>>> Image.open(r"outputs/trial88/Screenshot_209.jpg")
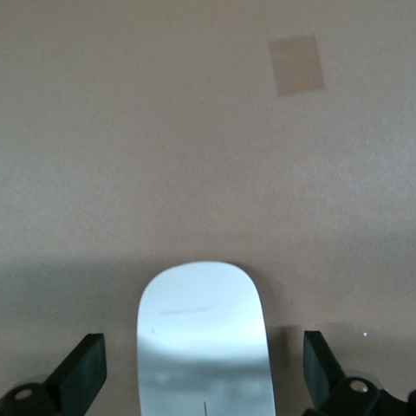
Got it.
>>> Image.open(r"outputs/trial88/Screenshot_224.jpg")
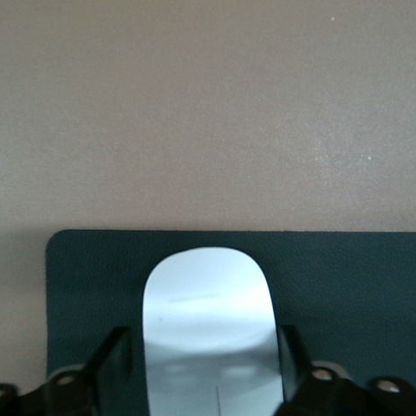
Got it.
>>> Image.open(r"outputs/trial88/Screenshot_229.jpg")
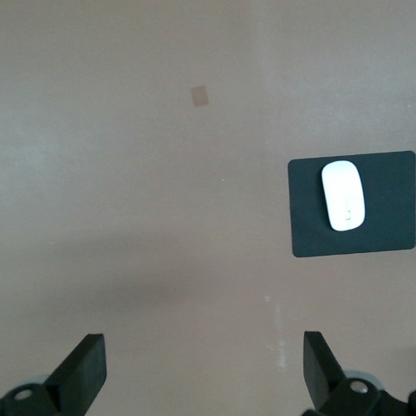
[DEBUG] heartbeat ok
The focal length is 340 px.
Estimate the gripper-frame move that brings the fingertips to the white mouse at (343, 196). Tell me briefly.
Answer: Estimate: 0.19m right, 0.05m up and 0.37m forward.
